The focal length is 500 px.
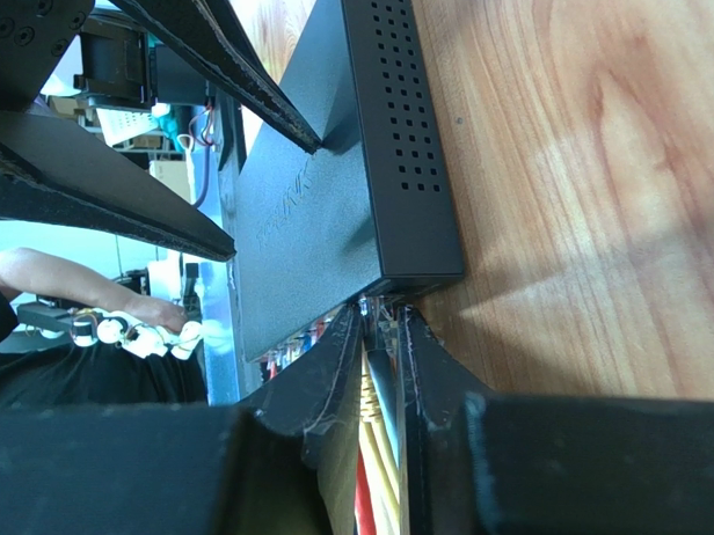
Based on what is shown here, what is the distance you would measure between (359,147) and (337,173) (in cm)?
1.5

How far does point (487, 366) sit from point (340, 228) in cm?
5.6

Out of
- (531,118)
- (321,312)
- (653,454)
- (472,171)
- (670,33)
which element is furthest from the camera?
(321,312)

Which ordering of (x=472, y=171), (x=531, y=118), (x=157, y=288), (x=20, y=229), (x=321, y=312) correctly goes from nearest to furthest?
1. (x=531, y=118)
2. (x=472, y=171)
3. (x=321, y=312)
4. (x=157, y=288)
5. (x=20, y=229)

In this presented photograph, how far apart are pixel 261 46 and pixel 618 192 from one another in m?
0.334

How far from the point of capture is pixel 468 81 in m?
0.131

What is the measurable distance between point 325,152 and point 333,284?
0.135ft

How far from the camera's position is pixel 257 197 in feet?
0.746

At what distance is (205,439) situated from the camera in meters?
0.034

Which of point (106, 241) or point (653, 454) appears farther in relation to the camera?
point (106, 241)

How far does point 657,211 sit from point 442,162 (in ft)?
0.220

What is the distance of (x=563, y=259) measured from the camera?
0.103 m

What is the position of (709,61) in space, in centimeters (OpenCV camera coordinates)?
(5.4, -3.1, 7.3)

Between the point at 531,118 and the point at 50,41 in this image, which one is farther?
the point at 50,41

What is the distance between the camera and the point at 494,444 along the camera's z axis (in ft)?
0.116

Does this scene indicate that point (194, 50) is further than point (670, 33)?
Yes

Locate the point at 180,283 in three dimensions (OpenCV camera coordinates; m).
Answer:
(-0.392, 0.035, 1.128)

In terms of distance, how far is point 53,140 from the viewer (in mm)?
139

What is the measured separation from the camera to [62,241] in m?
4.061

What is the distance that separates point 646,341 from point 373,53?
0.340 feet

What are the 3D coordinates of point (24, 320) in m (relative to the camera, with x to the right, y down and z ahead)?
(-0.649, 0.103, 0.999)

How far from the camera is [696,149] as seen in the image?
0.076 meters

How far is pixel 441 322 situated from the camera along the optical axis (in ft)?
0.496
